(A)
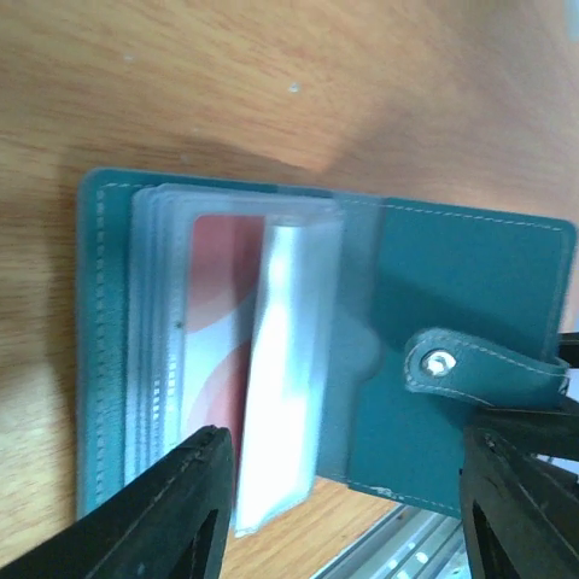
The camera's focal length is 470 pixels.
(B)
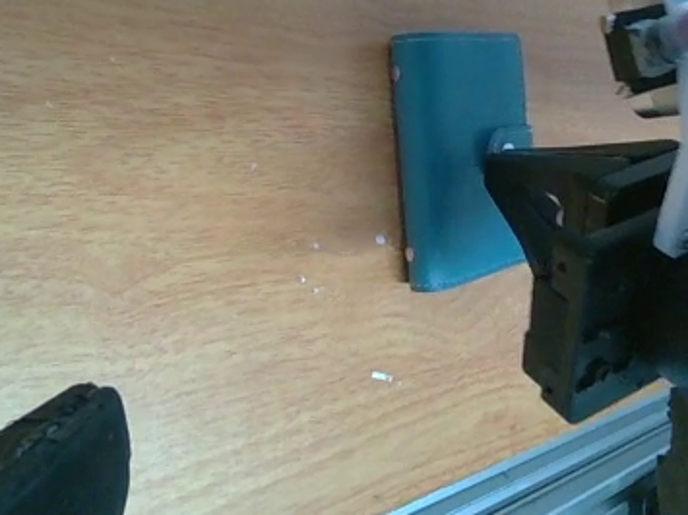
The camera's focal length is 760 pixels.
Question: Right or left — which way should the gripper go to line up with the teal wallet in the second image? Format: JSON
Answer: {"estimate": "right"}

